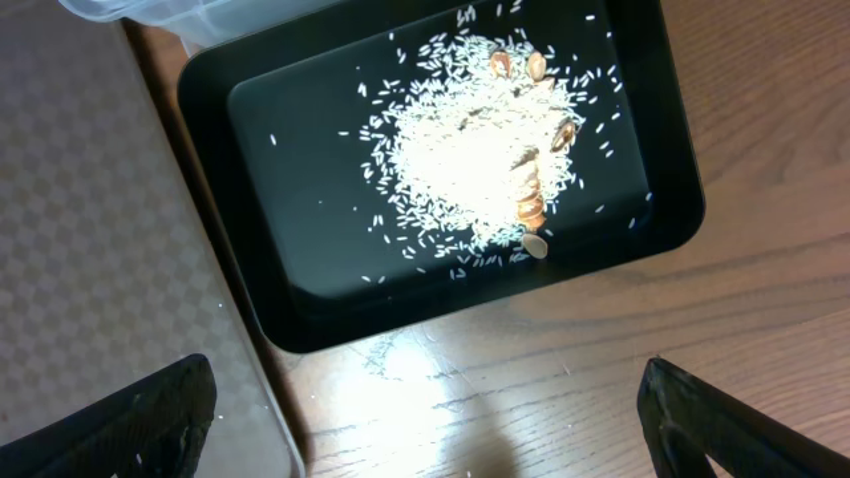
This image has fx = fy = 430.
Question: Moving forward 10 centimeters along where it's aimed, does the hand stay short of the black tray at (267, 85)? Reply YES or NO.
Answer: YES

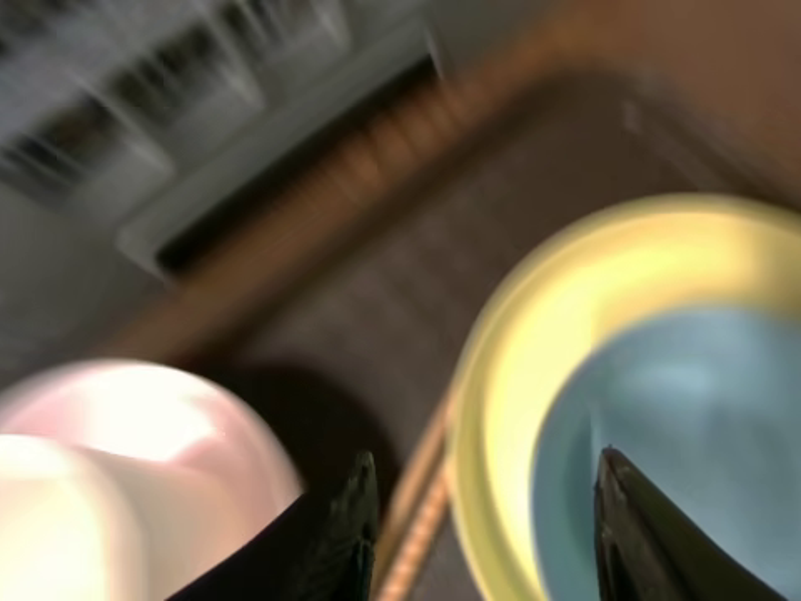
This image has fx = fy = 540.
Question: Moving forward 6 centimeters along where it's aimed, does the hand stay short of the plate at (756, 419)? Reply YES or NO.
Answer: YES

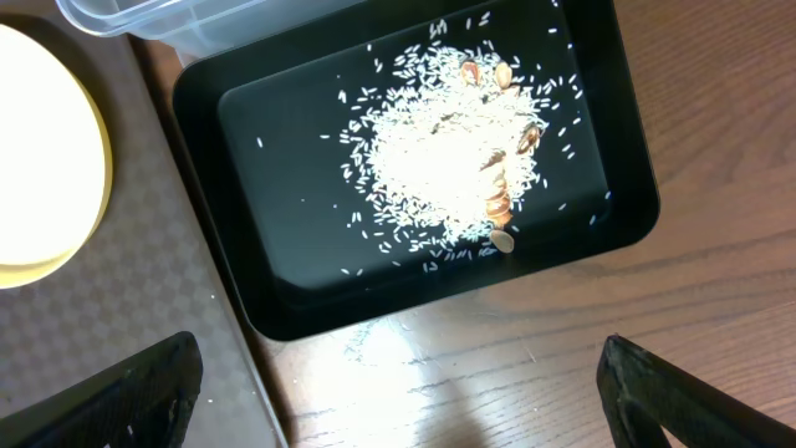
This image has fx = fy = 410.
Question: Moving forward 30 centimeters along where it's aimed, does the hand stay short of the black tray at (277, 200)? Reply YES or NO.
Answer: NO

